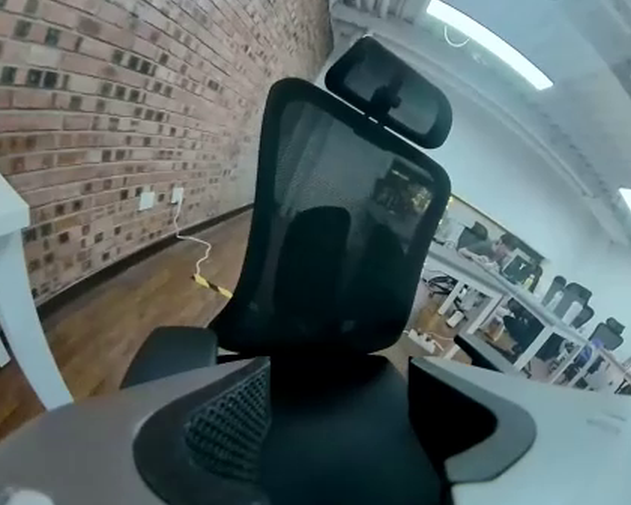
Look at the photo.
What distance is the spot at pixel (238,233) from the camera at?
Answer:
197.2 centimetres
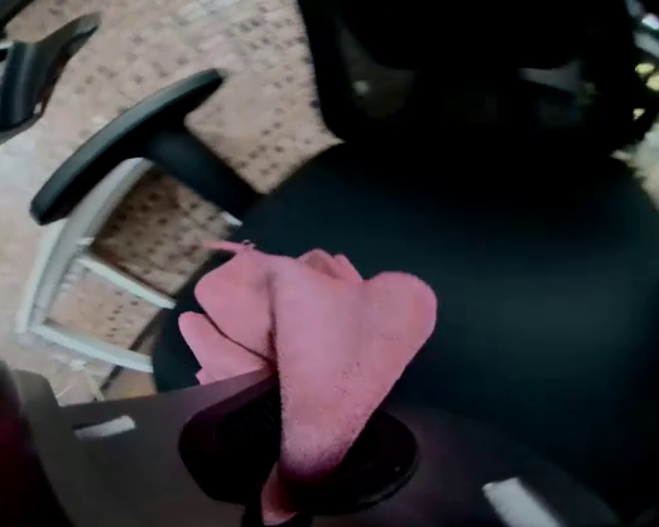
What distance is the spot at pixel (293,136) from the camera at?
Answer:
98.8 centimetres
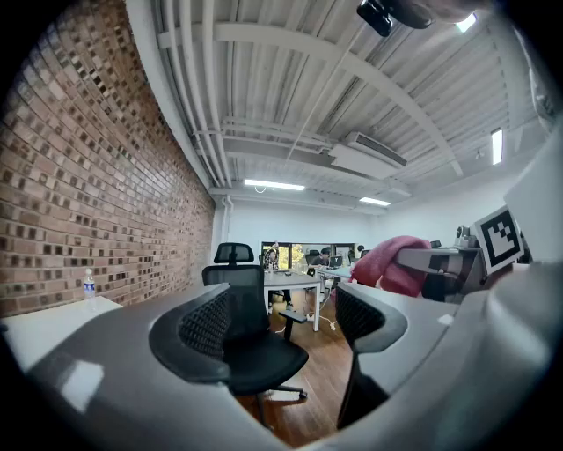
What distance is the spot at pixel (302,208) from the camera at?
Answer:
397.0 centimetres
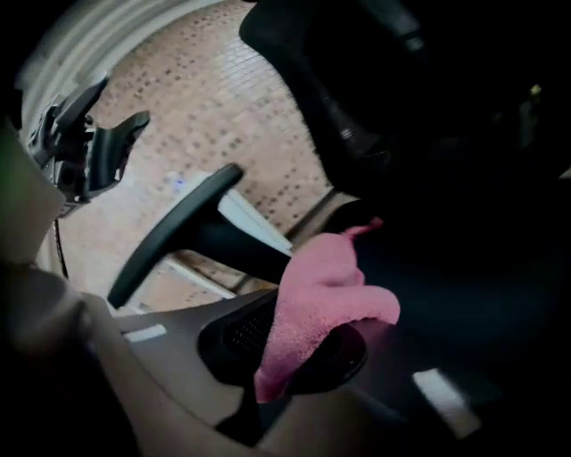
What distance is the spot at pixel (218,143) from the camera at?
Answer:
77.4 centimetres
